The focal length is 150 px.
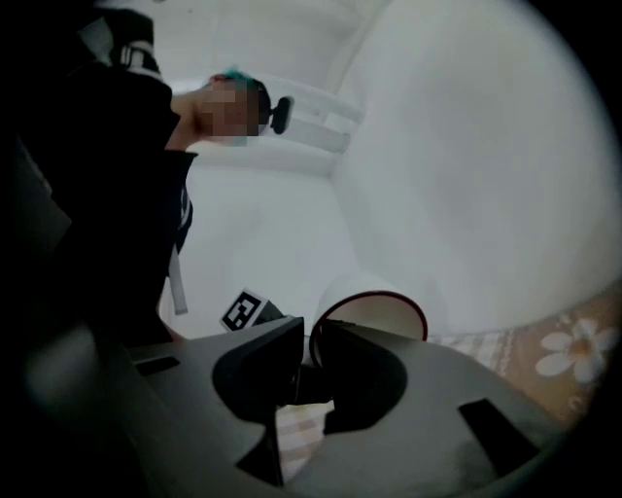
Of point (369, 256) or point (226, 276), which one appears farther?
point (369, 256)

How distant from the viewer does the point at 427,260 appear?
1.453 feet

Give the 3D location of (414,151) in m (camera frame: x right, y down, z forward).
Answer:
(0.395, -0.367, 0.438)

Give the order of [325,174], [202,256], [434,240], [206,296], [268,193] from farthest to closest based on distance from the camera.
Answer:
[325,174] > [268,193] > [202,256] > [206,296] > [434,240]

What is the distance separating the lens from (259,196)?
821 mm

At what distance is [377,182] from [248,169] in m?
0.828

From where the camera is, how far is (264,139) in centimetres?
78.0

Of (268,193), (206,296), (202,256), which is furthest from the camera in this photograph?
(268,193)

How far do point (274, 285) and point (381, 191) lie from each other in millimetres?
659

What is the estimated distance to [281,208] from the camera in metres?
0.829

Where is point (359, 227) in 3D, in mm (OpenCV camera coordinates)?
(265, -109, 798)

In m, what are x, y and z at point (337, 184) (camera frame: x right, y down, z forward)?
(0.181, -0.438, 0.979)

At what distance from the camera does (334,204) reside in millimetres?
957

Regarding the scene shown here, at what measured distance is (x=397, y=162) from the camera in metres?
0.524

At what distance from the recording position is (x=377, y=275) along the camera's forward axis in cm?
67.9

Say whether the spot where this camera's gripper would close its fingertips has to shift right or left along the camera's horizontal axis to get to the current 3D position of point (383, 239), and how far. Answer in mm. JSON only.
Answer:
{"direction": "right", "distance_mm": 337}

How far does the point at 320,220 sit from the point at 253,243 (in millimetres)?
408

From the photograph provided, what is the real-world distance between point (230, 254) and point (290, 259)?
28.5cm

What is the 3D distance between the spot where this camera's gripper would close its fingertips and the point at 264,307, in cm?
8.6

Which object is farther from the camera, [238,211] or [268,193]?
[268,193]

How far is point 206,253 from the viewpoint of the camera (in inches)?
23.78

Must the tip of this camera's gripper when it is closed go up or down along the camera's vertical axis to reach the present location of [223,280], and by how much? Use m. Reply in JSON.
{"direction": "down", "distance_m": 0.097}

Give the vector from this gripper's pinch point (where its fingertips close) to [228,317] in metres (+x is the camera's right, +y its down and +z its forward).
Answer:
(-0.117, 0.053, 0.082)

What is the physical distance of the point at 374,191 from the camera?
669mm

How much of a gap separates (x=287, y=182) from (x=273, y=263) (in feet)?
1.870

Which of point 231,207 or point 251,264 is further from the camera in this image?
point 231,207

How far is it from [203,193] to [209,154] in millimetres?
290
